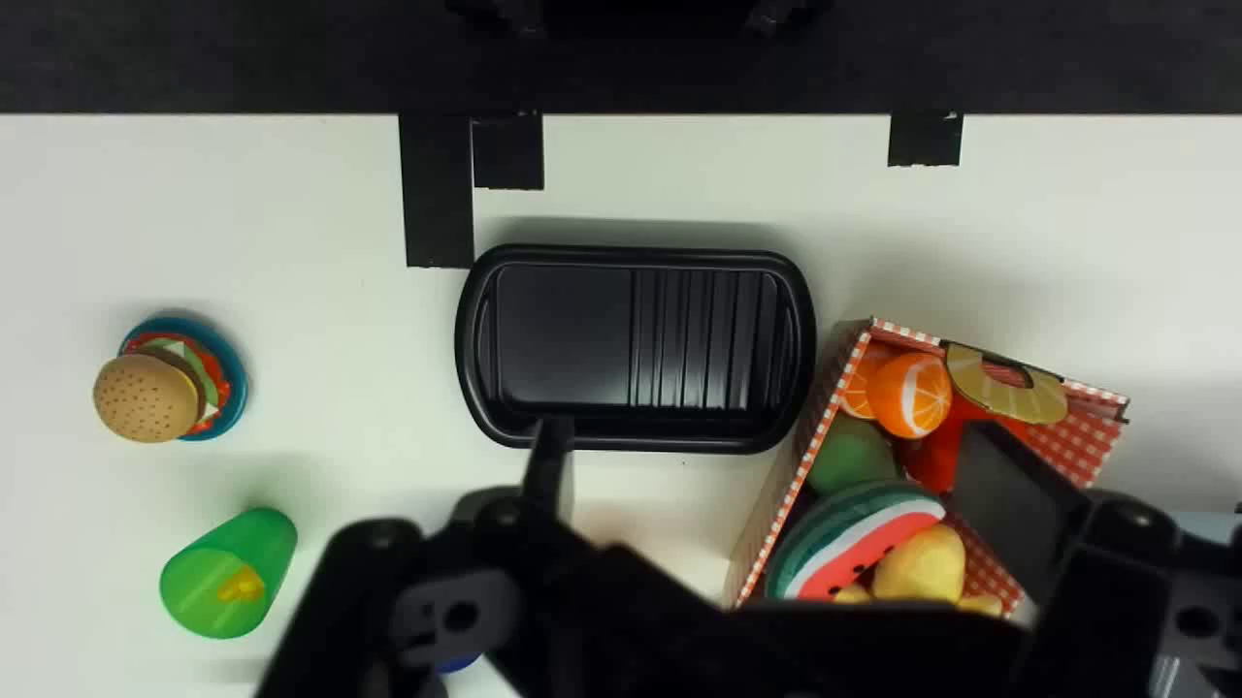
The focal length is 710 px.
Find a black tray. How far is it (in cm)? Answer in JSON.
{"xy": [563, 333], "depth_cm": 53.9}
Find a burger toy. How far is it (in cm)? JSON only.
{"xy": [147, 396], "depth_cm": 48.7}
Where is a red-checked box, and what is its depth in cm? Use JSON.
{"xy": [811, 449], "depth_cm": 45.6}
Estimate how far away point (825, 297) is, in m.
0.53
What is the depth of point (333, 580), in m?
0.10
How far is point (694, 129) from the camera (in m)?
0.50
